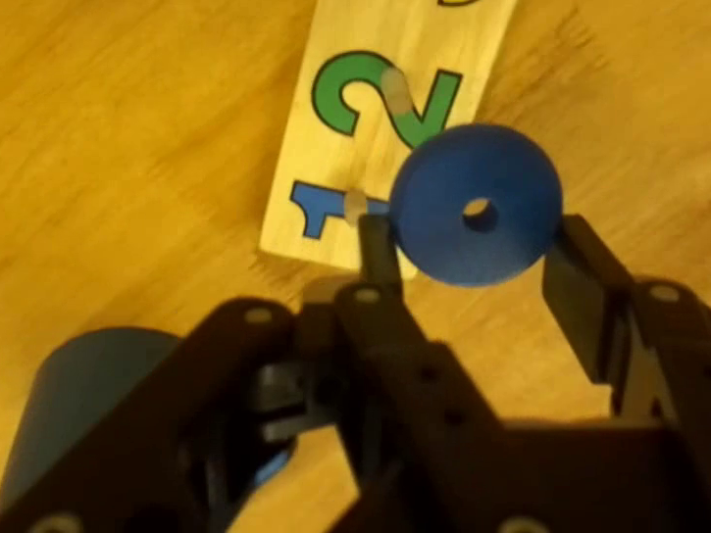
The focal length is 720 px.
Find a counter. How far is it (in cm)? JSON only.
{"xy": [16, 73], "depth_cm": 21.6}
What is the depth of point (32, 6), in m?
0.207
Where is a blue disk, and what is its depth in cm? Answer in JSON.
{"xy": [443, 208], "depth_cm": 16.4}
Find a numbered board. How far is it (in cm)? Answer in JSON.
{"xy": [424, 28], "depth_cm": 21.4}
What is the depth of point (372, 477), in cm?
10.5
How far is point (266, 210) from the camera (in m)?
0.234
